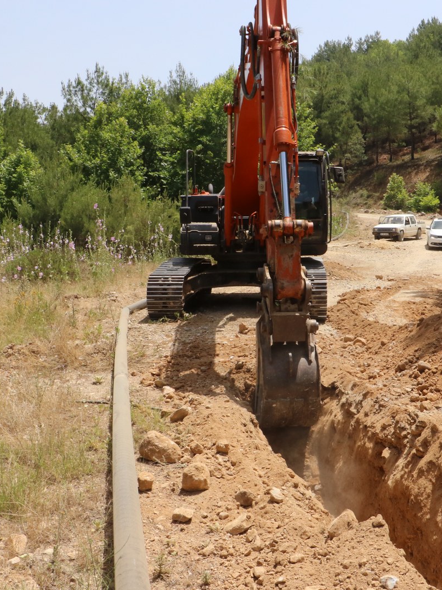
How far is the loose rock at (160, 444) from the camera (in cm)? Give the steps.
Endpoints: (138, 450), (181, 450)
Actual size ~ 34.4 cm
Size in pixels = 181 - 138 = 43 px
Focal length ~ 720 px
Depth = focal length * actual size / size in pixels = 720 * 34.4 / 43 = 576.0 cm
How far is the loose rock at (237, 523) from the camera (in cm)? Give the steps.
Endpoints: (224, 530), (246, 514)
Actual size ~ 18.3 cm
Size in pixels = sqrt((246 - 224)**2 + (530 - 514)**2) = 27 px
Depth = focal length * actual size / size in pixels = 720 * 18.3 / 27 = 488.0 cm
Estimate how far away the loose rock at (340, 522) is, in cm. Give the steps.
Endpoints: (327, 531), (354, 515)
Actual size ~ 21.9 cm
Size in pixels = sqrt((354 - 327)**2 + (531 - 515)**2) = 31 px
Depth = focal length * actual size / size in pixels = 720 * 21.9 / 31 = 508.6 cm
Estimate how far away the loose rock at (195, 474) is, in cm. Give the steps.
Endpoints: (195, 462), (195, 491)
Actual size ~ 20.9 cm
Size in pixels = 491 - 462 = 29 px
Depth = focal length * actual size / size in pixels = 720 * 20.9 / 29 = 518.9 cm
